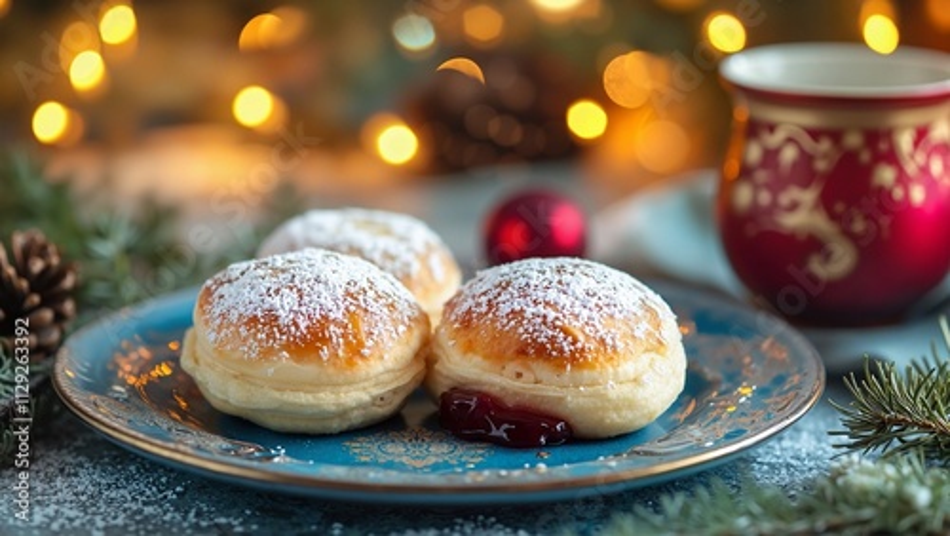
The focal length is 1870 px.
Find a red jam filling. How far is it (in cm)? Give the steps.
Position in the image: (498, 421)
Edge pixels: (439, 407), (569, 438)
Size in the image = sqrt((569 - 439)^2 + (438 - 407)^2) = 134 px
Physical size ≈ 4.1 cm
Distance = focal length * physical size / size in the image = 1870 * 4.1 / 134 = 57.2 cm
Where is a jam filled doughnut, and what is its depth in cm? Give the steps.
Position in the image: (553, 354)
Edge pixels: (428, 362), (683, 346)
Size in the image = sqrt((683 - 428)^2 + (362 - 346)^2) = 256 px
Physical size ≈ 7.9 cm
Distance = focal length * physical size / size in the image = 1870 * 7.9 / 256 = 57.7 cm
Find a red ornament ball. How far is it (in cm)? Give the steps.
Position in the image: (534, 227)
Edge pixels: (485, 234), (586, 221)
Size in the image = sqrt((586 - 485)^2 + (234 - 221)^2) = 102 px
Physical size ≈ 4.3 cm
Distance = focal length * physical size / size in the image = 1870 * 4.3 / 102 = 78.8 cm
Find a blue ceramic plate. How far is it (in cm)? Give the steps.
Position in the image: (413, 443)
Edge pixels: (82, 415), (817, 398)
Size in the image = sqrt((817 - 82)^2 + (415 - 398)^2) = 735 px
Physical size ≈ 22.8 cm
Distance = focal length * physical size / size in the image = 1870 * 22.8 / 735 = 58.0 cm
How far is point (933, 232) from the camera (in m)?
0.708
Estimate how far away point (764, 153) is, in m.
0.718
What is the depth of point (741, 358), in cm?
64.6
